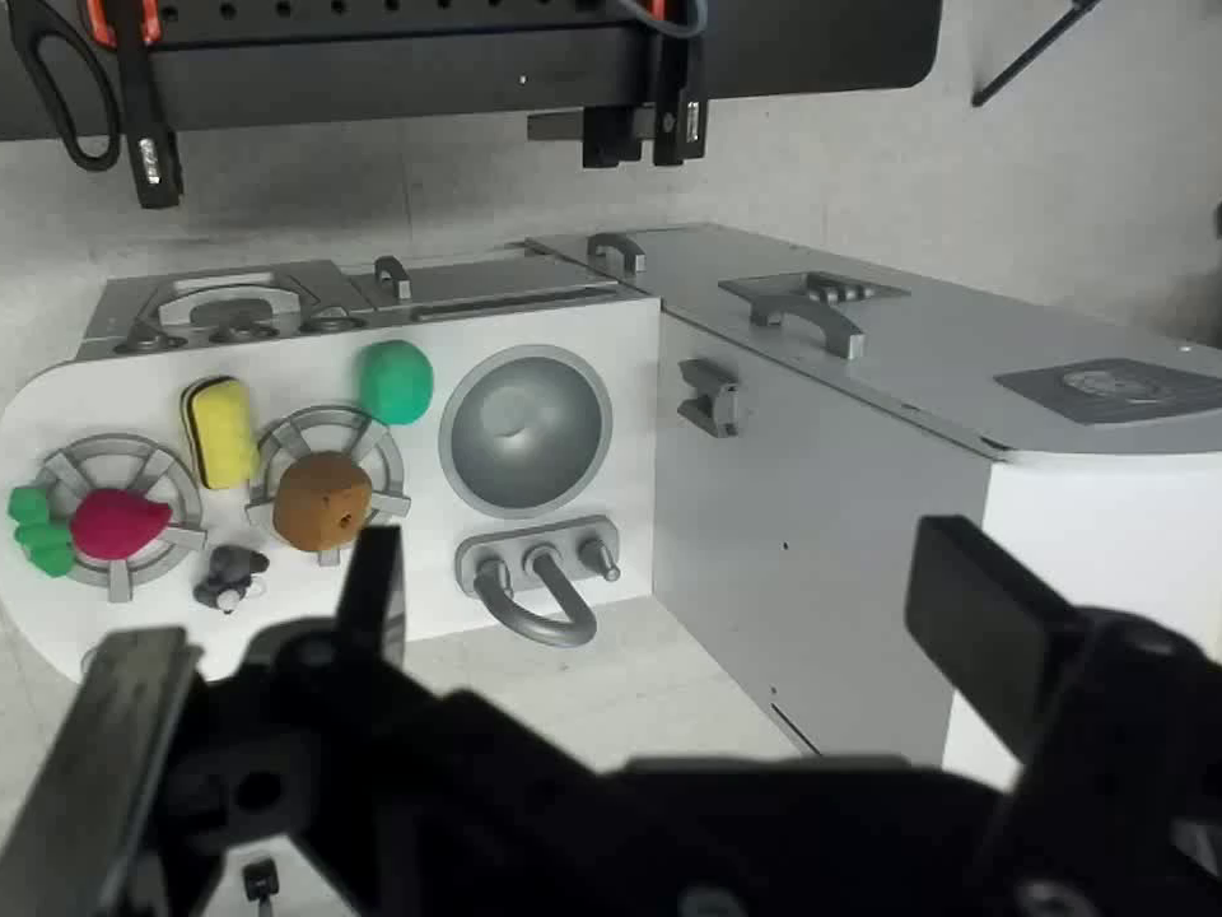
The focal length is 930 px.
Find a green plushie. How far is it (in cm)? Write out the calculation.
Pixel: (396, 382)
Opposite edges: (394, 340), (394, 426)
Apparent size = 426 − 340 = 86 px
Physical size ≈ 7.1 cm
Distance from the camera = focal length × physical size ÷ apparent size = 930 × 7.1 ÷ 86 = 76.8 cm
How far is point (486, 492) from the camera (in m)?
0.84
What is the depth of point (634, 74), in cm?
67.2
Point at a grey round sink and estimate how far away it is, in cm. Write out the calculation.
Pixel: (526, 440)
Opposite edges: (439, 433), (611, 433)
Apparent size = 611 − 439 = 172 px
Physical size ≈ 16.1 cm
Distance from the camera = focal length × physical size ÷ apparent size = 930 × 16.1 ÷ 172 = 87.1 cm
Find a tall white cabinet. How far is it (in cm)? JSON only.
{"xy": [800, 511], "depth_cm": 67.4}
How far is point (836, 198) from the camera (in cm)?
134.6
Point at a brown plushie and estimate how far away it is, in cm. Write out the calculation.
Pixel: (321, 499)
Opposite edges: (317, 553), (326, 451)
Apparent size = √((326 − 317)² + (553 − 451)²) = 102 px
Physical size ≈ 8.5 cm
Distance from the camera = focal length × physical size ÷ apparent size = 930 × 8.5 ÷ 102 = 77.5 cm
